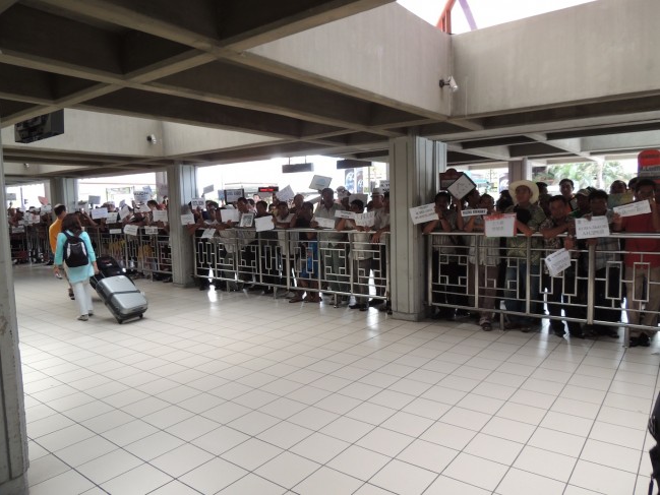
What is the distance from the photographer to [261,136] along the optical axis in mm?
6987

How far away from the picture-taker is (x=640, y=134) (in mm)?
10115

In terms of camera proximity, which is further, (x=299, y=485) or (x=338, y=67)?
(x=338, y=67)

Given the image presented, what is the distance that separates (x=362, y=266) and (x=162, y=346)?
3.10 m

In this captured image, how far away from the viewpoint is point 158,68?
3.23 metres

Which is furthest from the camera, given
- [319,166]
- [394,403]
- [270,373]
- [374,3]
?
[319,166]

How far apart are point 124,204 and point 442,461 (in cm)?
1059

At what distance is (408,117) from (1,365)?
4604mm

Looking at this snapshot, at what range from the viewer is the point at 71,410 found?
3.85 m

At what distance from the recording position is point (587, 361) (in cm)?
465

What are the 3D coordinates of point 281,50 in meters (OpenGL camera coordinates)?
(-0.34, 1.39, -3.28)

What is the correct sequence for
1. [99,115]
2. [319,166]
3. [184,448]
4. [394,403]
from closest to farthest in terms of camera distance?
[184,448] < [394,403] < [99,115] < [319,166]

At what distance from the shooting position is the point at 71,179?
512 inches

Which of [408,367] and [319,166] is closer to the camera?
[408,367]

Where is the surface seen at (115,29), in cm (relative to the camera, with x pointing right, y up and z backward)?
(-154, 157, -335)

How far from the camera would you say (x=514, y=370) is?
447 cm

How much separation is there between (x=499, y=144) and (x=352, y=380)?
5886 millimetres

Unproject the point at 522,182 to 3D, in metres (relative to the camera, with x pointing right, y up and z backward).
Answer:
(2.48, 0.84, -6.01)

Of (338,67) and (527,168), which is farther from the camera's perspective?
(527,168)

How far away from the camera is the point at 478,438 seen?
319 cm

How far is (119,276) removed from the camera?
7099 mm

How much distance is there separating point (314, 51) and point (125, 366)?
366 centimetres

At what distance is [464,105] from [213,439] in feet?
14.3
